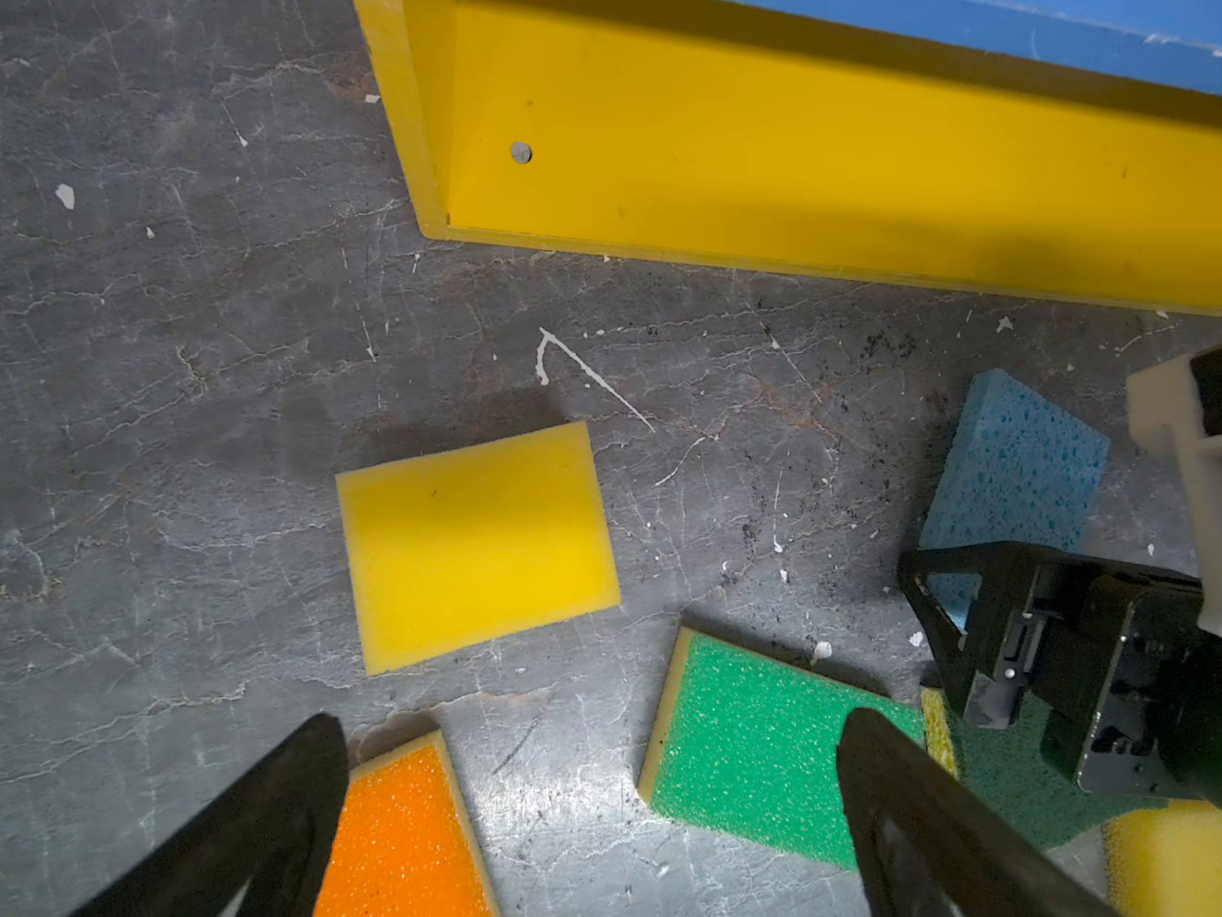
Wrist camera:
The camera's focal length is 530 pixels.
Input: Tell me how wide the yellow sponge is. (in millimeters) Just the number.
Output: 97
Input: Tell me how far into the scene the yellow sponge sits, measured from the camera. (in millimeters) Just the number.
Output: 203
